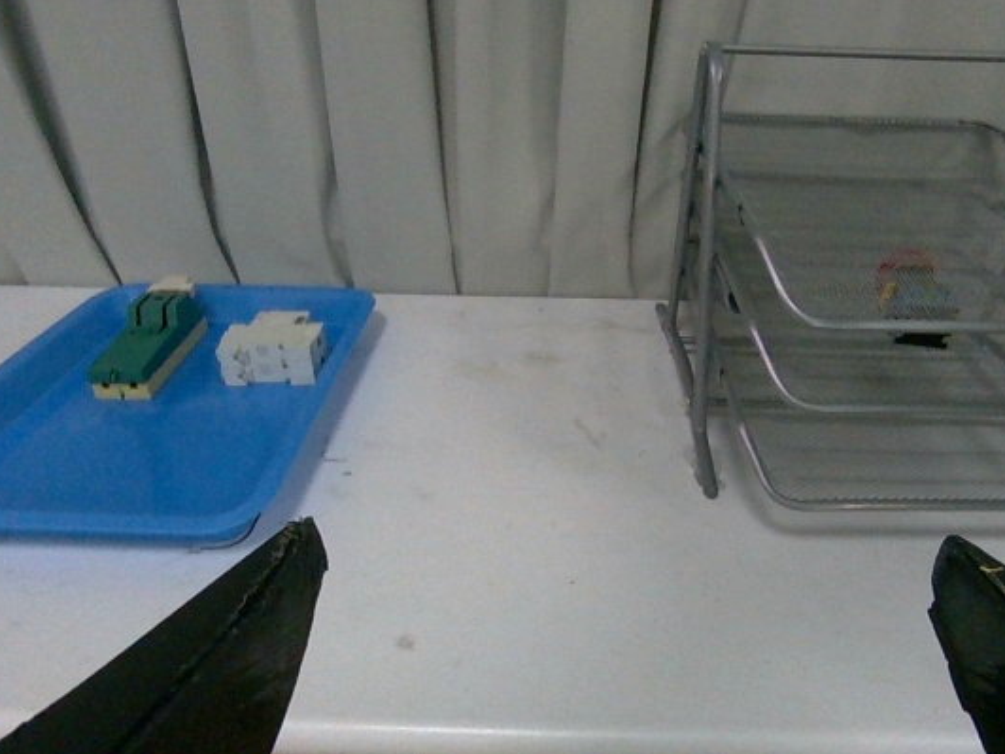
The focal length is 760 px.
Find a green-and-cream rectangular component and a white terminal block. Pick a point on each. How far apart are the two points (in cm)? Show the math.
Green-and-cream rectangular component: pixel (148, 342), depth: about 61.0 cm
White terminal block: pixel (271, 350), depth: about 59.3 cm
Gap across the image: about 10.7 cm
Depth gap = 61.0 - 59.3 = 1.7 cm
Straight-line distance = sqrt(gap across the image^2 + depth gap^2) = sqrt(10.7^2 + 1.7^2) = 10.8 cm
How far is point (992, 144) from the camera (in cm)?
63.8
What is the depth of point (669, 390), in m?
0.610
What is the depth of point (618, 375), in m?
0.629
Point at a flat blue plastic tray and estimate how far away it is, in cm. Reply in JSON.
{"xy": [57, 463], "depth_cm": 51.9}
